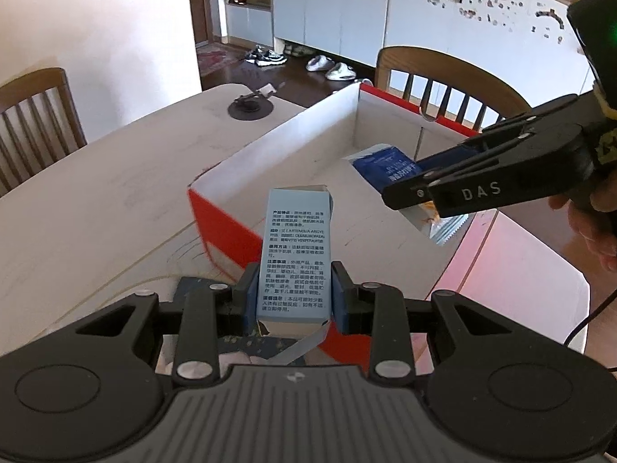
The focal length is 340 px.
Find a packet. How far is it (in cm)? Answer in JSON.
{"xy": [381, 167], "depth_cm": 23.5}
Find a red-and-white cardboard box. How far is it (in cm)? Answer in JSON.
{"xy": [226, 219], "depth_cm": 26.4}
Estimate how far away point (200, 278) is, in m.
0.341
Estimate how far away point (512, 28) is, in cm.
134.0
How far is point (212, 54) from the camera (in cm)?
276.9
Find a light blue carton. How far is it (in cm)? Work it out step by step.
Location: (296, 255)
Edges: (261, 264), (330, 265)
Size in the image = √((330 − 261)² + (265 − 264)²) = 69 px
True size ≈ 2.8 cm
Depth = focal length × true size ÷ size in the image = 340 × 2.8 ÷ 69 = 13.8 cm
